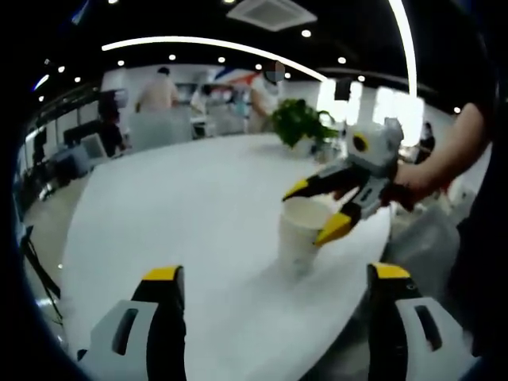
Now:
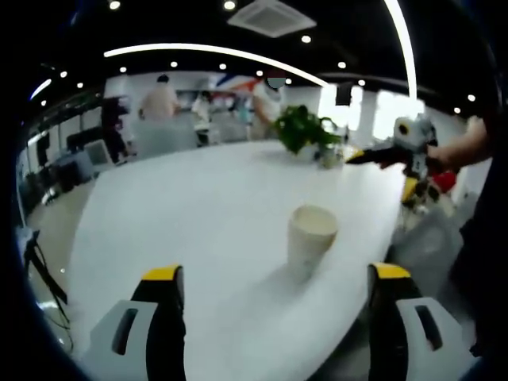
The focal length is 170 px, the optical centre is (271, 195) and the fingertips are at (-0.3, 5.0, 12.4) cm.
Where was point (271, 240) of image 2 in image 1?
[263, 235]
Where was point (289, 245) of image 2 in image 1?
[280, 242]
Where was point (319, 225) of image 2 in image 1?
[312, 219]
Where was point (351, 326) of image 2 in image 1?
[346, 325]
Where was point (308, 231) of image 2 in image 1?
[300, 226]
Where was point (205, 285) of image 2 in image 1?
[200, 280]
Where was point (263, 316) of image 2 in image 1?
[257, 313]
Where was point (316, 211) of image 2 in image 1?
[309, 206]
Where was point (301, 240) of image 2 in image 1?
[293, 236]
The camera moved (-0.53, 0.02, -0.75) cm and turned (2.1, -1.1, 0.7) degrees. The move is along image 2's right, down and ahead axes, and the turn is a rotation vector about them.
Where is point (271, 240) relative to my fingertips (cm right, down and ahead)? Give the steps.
Match in image 1: (263, 235)
Lens distortion: small
Without the rotation = (263, 235) rotated by (-2.1, 1.1, -0.7) degrees = (267, 242)
Disparity in x = 267 − 271 = -4 px, too small to triangulate
Estimated depth ≈ 35.5 cm
Right of the camera ≈ -0.1 cm
Down from the camera ≈ 9.6 cm
From the fingertips = (right, down, depth) − fingertips = (-0.1, 9.6, 35.5) − (-0.3, 5.0, 12.4) = (0.2, 4.6, 23.1) cm
Would closing now pinch that exact spot? no
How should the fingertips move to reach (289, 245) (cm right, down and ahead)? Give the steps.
Match in image 1: (280, 242)
Lens distortion: small
Without the rotation = (280, 242) rotated by (-2.1, 1.1, -0.7) degrees = (284, 249)
Disparity in x = 284 − 289 = -5 px, too small to triangulate
Estimated depth ≈ 24.7 cm
Right of the camera ≈ 2.7 cm
Down from the camera ≈ 7.6 cm
From the fingertips = (right, down, depth) − fingertips = (2.7, 7.6, 24.7) − (-0.3, 5.0, 12.4) = (3.0, 2.6, 12.3) cm
Would closing now pinch that exact spot? no
